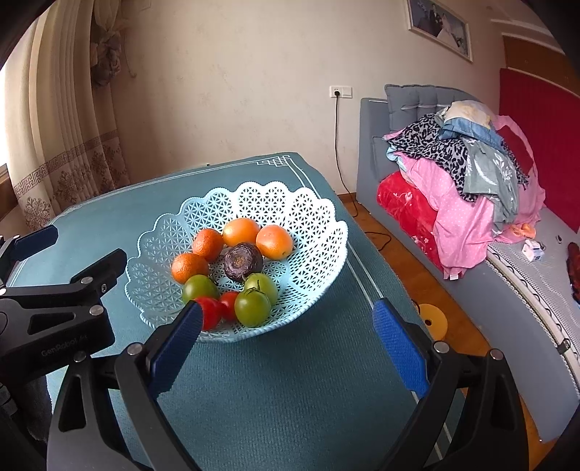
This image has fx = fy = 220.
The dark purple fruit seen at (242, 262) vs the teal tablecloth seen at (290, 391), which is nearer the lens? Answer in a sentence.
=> I'd say the teal tablecloth.
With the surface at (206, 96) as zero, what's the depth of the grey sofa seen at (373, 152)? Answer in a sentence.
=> Depth difference is 31.1 cm.
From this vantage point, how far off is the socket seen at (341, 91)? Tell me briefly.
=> Estimated at 131.8 cm.
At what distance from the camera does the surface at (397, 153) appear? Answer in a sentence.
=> The camera is 126.9 cm from the surface at (397, 153).
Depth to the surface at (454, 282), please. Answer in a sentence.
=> The camera is 90.9 cm from the surface at (454, 282).
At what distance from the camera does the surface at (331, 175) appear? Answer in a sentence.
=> The camera is 169.1 cm from the surface at (331, 175).
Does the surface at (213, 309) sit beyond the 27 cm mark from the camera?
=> no
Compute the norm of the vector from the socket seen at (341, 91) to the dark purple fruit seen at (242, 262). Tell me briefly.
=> 160.5 cm
